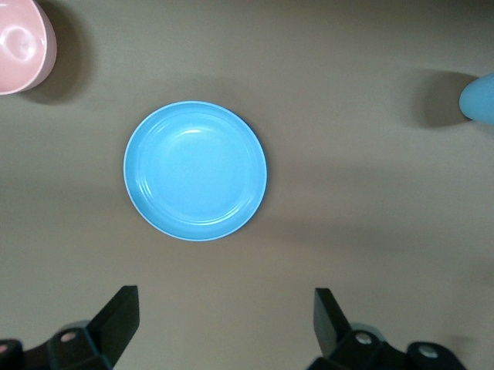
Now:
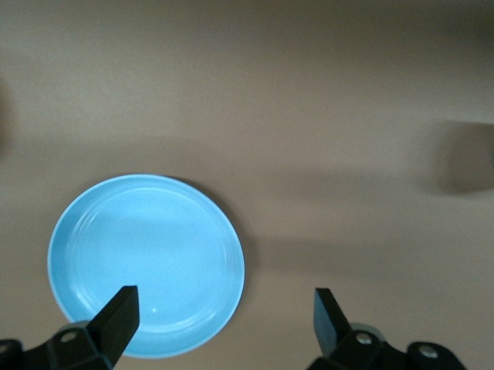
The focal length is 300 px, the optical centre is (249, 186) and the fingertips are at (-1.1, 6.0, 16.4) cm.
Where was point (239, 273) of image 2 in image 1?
[262, 180]
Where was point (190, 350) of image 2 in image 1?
[218, 238]
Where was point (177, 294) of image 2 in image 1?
[213, 197]
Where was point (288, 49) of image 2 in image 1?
[305, 9]
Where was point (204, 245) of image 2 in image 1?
[236, 159]
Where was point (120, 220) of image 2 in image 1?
[176, 137]
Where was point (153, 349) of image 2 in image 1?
[191, 236]
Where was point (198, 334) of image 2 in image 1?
[226, 228]
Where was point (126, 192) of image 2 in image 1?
[182, 115]
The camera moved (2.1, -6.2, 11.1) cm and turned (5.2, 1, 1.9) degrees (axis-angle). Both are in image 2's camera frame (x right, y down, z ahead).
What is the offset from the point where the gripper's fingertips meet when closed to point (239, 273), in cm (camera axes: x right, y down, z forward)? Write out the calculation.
Same point in image 1: (262, 180)
Lens distortion: small
Corrected for the turn = (262, 180) rotated by (-5.2, -1, -1.9) degrees = (257, 207)
Parallax in y = 207 − 273 = -66 px
Pixels from centre = 207 − 186 = 21 px
Depth = (focal length × move down − pixels from centre × move ahead) ÷ parallax = (300 × (-6.2) − 21 × 11.1) ÷ (-66) = (-1860 − 233.1) ÷ (-66) = -2093.1 ÷ (-66) = 31.7 cm
Right of the camera = (x − centre x) × depth ÷ focal length = (239 − 249) × 31.7 ÷ 300 = -1.1 cm
Down from the camera = (y − centre y) × depth ÷ focal length = (273 − 186) × 31.7 ÷ 300 = 9.2 cm
From the fingertips = (right, down, depth) − fingertips = (-1.1, 9.2, 31.7) − (-1.1, 6.0, 16.4) = (0.0, 3.2, 15.3) cm
Between the fingers? no
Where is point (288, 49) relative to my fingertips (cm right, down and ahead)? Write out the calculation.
Same point in image 1: (305, 9)
Lens distortion: small
Corrected for the turn = (305, 9) rotated by (-5.2, -1, -1.9) degrees = (292, 43)
Parallax in y = 43 − 49 = -6 px, too small to triangulate
Depth by eye ≈ 29.4 cm
Right of the camera = (x − centre x) × depth ÷ focal length = (288 − 249) × 29.4 ÷ 300 = 3.8 cm
Down from the camera = (y − centre y) × depth ÷ focal length = (49 − 186) × 29.4 ÷ 300 = -13.4 cm
From the fingertips = (right, down, depth) − fingertips = (3.8, -13.4, 29.4) − (-1.1, 6.0, 16.4) = (4.9, -19.4, 13.0) cm
Between the fingers? no
